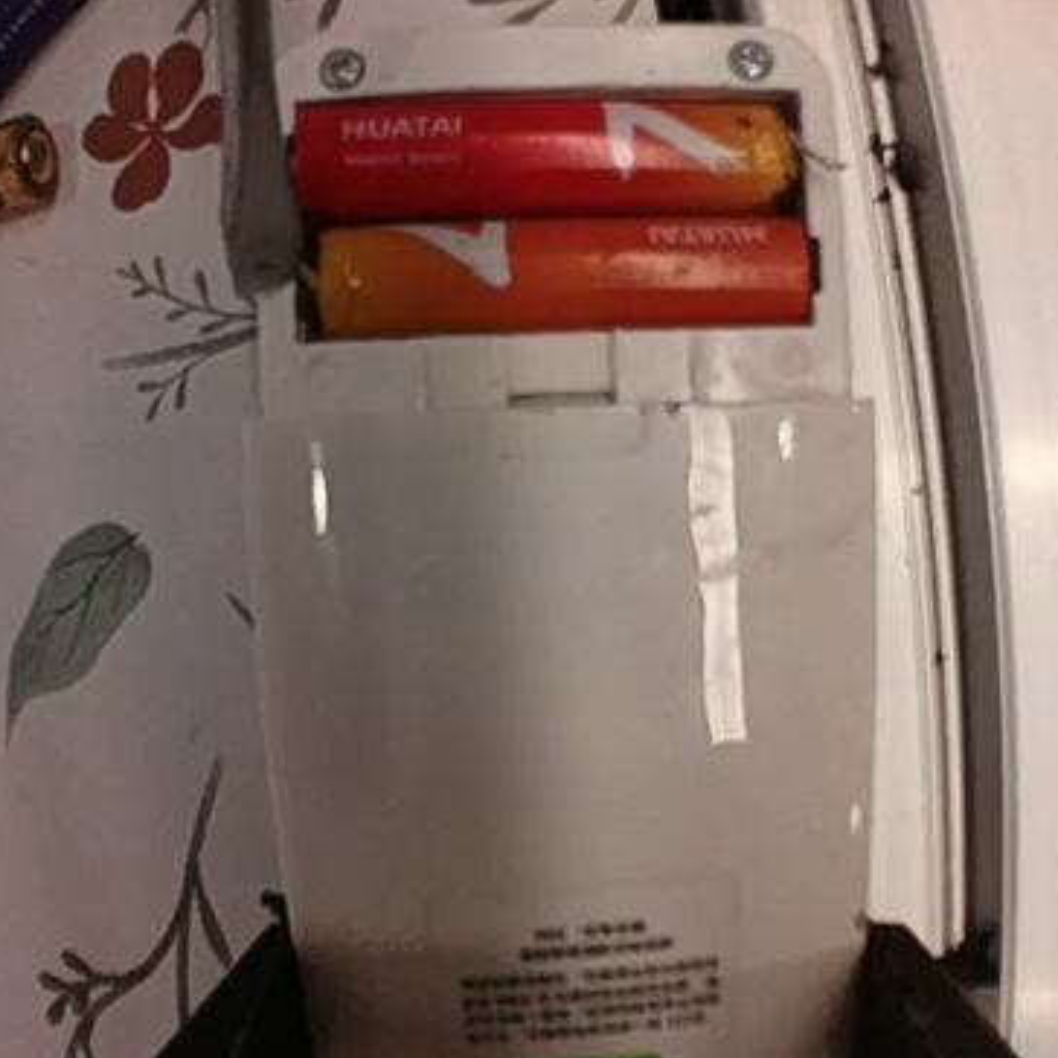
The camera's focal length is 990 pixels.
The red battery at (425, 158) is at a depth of 3.2 inches.
